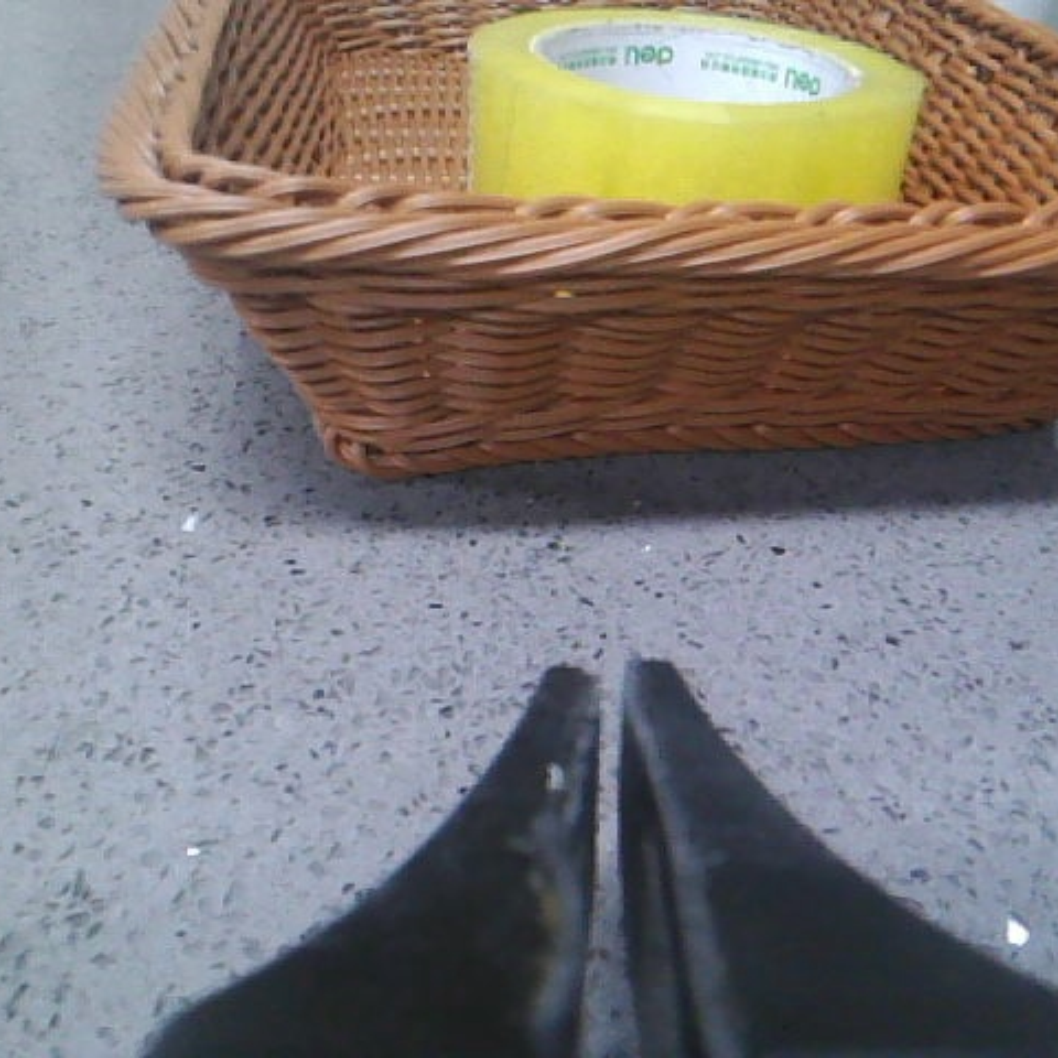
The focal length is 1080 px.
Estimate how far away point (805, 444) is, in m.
0.238
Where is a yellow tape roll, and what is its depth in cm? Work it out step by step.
Position in the image: (618, 100)
Edge pixels: (471, 100), (916, 113)
Size in pixels = sqrt((916 - 471)**2 + (113 - 100)**2) = 445 px
Real size ~ 10.0 cm
Distance = focal length * real size / size in pixels = 1080 * 10.0 / 445 = 24.3 cm
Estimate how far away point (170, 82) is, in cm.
19.8
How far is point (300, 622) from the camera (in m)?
0.183
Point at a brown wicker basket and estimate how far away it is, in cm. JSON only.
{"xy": [452, 329], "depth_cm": 18.4}
